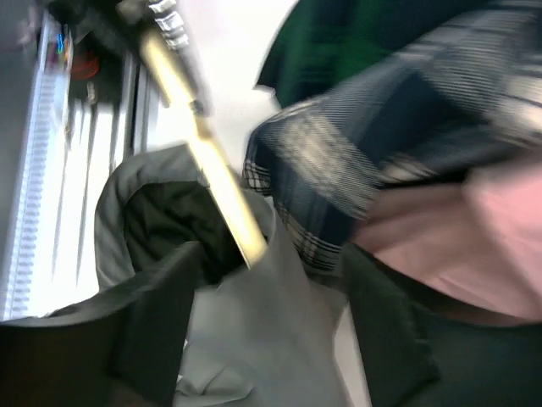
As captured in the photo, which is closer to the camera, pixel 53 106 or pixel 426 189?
pixel 426 189

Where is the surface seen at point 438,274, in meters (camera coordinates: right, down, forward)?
(0.087, 0.036, 0.175)

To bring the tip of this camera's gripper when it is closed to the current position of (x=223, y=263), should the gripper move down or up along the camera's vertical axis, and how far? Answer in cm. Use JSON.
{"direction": "down", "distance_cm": 4.0}

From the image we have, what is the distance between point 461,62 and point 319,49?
0.14 metres

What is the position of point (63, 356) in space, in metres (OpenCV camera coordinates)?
(-0.034, 0.024, 0.053)

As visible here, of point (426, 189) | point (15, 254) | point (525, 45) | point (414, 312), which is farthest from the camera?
point (15, 254)

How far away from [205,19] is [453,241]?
1.698 ft

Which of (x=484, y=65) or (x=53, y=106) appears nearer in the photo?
(x=484, y=65)

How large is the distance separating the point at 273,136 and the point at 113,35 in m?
0.11

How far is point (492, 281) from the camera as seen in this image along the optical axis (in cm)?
15.1

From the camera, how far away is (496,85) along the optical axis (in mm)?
112

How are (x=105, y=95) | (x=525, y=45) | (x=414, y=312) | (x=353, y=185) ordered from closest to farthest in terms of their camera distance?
(x=414, y=312), (x=525, y=45), (x=353, y=185), (x=105, y=95)

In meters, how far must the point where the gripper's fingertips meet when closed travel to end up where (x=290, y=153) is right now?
0.06

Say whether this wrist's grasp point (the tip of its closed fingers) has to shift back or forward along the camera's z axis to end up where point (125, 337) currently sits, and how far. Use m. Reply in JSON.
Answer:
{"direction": "back", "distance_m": 0.075}

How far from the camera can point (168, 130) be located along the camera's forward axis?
0.48 m

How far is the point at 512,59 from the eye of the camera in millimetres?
111

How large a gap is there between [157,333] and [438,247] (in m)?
0.15

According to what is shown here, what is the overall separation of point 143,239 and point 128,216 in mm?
32

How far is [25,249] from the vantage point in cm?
42.1

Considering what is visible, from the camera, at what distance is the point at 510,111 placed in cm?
11.4

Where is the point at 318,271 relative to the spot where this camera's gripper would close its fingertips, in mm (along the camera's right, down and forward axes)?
(35, 30, 106)

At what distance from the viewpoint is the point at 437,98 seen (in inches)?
4.84

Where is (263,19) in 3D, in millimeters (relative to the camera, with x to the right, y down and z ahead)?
(-17, -308, 539)

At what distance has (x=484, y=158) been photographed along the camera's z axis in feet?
0.44

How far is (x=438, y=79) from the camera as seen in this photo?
0.12 meters

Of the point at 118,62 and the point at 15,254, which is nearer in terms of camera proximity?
the point at 15,254
